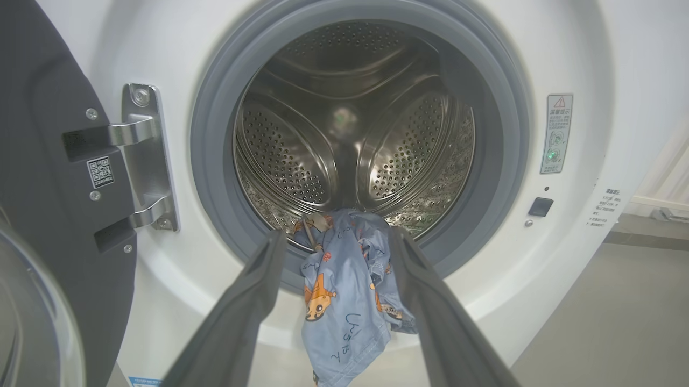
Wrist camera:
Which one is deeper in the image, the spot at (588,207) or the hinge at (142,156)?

spot at (588,207)

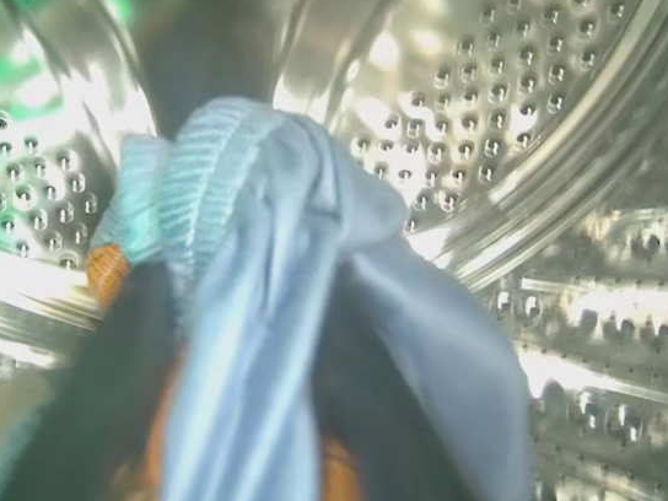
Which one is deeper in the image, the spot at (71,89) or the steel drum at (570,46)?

steel drum at (570,46)

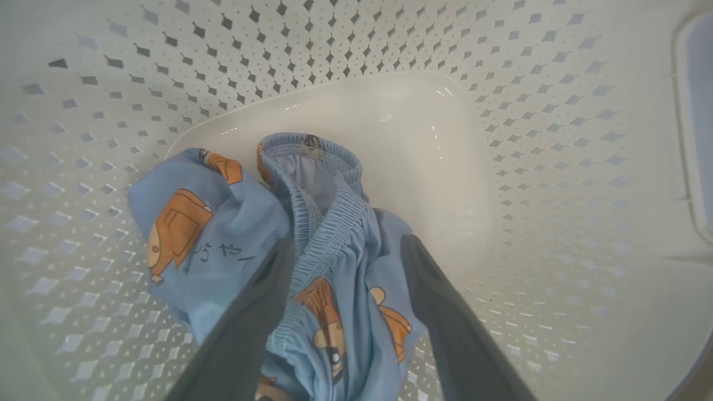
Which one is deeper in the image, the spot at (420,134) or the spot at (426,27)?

spot at (420,134)

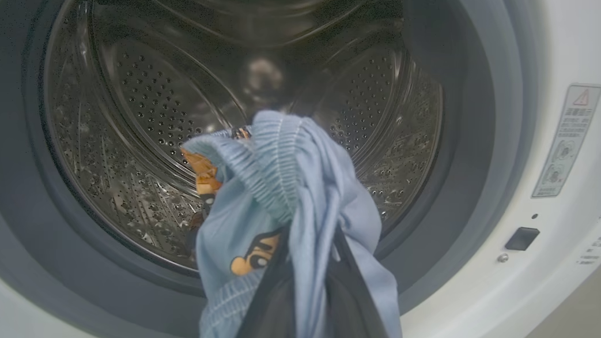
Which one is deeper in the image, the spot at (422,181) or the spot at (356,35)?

spot at (356,35)

